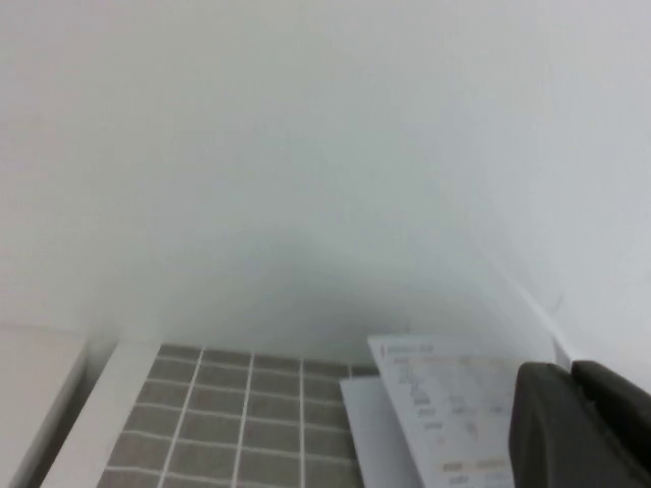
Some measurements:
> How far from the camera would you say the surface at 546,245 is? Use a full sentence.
Along the camera's viewing axis, the surface at 546,245 is 61.7 centimetres out.
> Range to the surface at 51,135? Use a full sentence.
The range from the camera to the surface at 51,135 is 54.8 centimetres.
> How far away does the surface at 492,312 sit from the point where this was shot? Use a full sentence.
The estimated depth of the surface at 492,312 from the camera is 64.6 centimetres.
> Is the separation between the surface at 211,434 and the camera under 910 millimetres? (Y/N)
Y
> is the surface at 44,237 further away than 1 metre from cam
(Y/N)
N
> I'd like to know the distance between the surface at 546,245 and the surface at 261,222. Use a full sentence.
In the real scene, the surface at 546,245 and the surface at 261,222 are separated by 28.4 centimetres, point to point.
